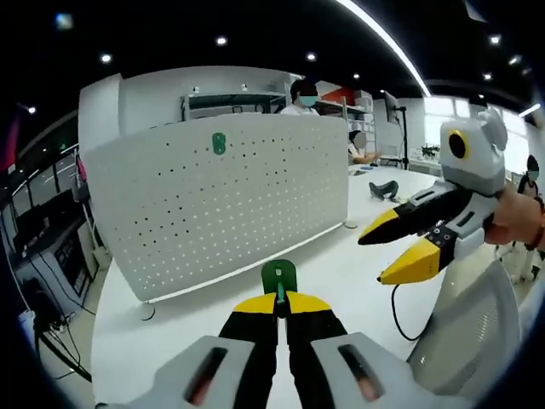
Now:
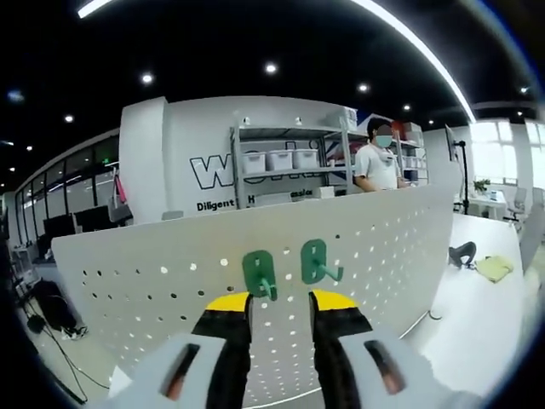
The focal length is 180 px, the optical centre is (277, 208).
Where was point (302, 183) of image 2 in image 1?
hidden
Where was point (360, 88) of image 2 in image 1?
[308, 57]
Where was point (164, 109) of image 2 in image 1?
[120, 85]
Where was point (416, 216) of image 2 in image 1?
[291, 131]
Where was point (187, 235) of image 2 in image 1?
[167, 130]
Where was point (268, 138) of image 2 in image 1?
[216, 104]
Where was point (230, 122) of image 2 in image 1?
[181, 92]
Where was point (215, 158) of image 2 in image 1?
hidden
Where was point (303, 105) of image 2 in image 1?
[251, 72]
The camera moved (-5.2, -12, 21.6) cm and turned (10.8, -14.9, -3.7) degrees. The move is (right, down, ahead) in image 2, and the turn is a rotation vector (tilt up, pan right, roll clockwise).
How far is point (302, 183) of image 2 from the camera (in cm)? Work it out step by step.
Match in image 1: hidden, so can't triangulate
Depth by eye ≈ 280.3 cm
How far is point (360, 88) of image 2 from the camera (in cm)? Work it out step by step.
Match in image 1: (308, 57)
Lens distortion: too large to triangulate
Depth by eye ≈ 258.0 cm
